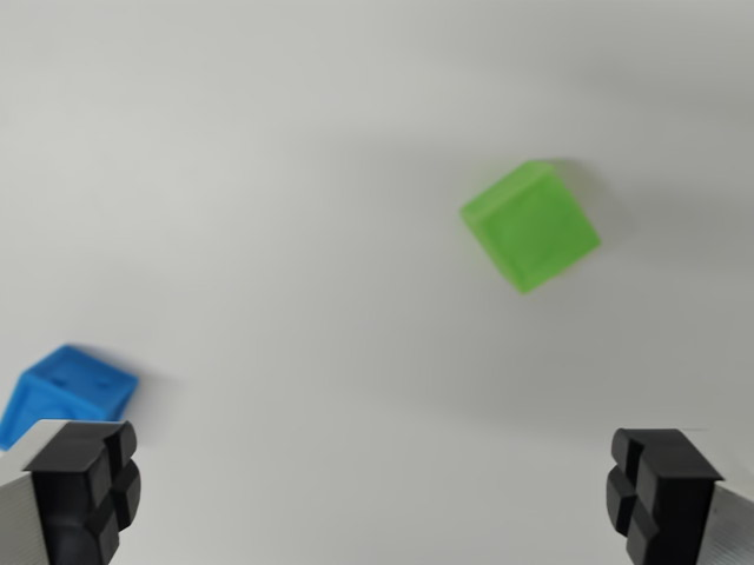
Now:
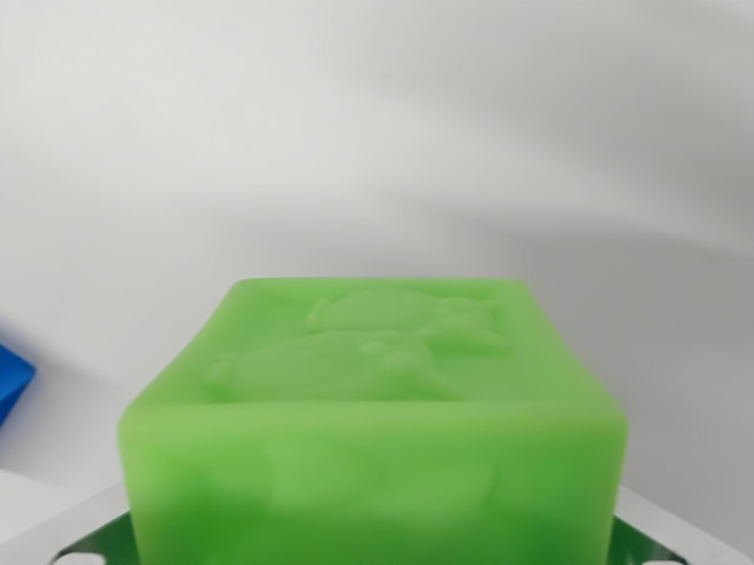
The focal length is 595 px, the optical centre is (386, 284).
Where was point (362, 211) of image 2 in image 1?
[304, 263]
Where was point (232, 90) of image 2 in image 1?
[227, 213]
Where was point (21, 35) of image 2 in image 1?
[116, 204]
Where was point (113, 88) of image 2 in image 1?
[167, 222]
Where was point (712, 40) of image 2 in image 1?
[464, 150]
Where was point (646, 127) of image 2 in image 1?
[442, 197]
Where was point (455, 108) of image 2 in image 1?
[343, 204]
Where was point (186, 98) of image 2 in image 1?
[205, 221]
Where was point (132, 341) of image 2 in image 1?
[192, 354]
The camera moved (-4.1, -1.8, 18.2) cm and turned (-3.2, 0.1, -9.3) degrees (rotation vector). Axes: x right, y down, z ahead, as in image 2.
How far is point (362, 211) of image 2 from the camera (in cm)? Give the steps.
In image 1: (304, 263)
Lens distortion: small
With the camera's turn undone = (304, 263) rotated by (3.2, -0.1, 9.3) degrees = (310, 217)
Shift in x = 310 - 362 = -52 px
Pixels from centre = 310 - 386 = -76 px
Depth = (focal length * move right - pixels from centre * move ahead) / shift = (595 * (-4.1) - (-76) * 18.2) / (-52) = (-2439.5 - (-1383.2)) / (-52) = -1056.3 / (-52) = 20.3 cm
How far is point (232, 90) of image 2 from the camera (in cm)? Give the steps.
In image 1: (227, 213)
Lens distortion: small
With the camera's turn undone = (227, 213) rotated by (3.2, -0.1, 9.3) degrees = (241, 154)
Shift in y = 154 - 90 = 64 px
Pixels from centre = 154 - 284 = -130 px
Depth = (focal length * move down - pixels from centre * move ahead) / shift = (595 * (-1.8) - (-130) * 18.2) / 64 = (-1071 - (-2366)) / 64 = 1295 / 64 = 20.2 cm
